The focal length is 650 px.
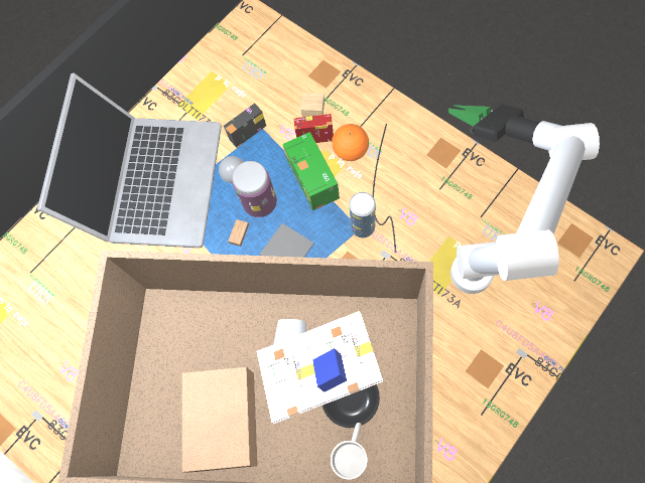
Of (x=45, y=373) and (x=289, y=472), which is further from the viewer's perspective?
(x=45, y=373)

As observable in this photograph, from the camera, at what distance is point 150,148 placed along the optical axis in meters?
1.494

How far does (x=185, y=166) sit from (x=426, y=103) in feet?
3.840

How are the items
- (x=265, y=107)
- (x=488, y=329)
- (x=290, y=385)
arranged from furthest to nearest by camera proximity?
(x=265, y=107), (x=488, y=329), (x=290, y=385)

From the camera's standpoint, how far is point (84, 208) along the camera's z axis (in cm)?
136.5

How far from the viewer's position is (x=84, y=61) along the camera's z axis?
1414mm

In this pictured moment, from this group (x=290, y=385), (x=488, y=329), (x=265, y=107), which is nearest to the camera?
(x=290, y=385)

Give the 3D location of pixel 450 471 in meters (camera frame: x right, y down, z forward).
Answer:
(0.246, 0.441, 1.229)

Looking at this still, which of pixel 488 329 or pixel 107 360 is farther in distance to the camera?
pixel 488 329

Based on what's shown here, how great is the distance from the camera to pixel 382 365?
51.27 inches

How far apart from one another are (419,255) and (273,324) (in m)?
0.342

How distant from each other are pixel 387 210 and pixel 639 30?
5.323 feet

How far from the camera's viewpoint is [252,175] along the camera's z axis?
131.5 centimetres

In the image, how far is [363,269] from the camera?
1164mm

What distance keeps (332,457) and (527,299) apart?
0.518m

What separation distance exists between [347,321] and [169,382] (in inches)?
15.28

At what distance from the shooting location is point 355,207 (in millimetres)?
1279

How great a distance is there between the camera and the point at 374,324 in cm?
133.2

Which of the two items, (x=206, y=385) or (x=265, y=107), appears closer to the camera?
(x=206, y=385)

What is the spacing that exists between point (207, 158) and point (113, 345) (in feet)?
1.550

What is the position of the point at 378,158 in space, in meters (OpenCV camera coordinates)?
(0.127, -0.188, 1.457)

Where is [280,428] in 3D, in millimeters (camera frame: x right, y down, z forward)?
(-82, 367, 1276)

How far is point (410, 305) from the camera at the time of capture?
1.340 metres
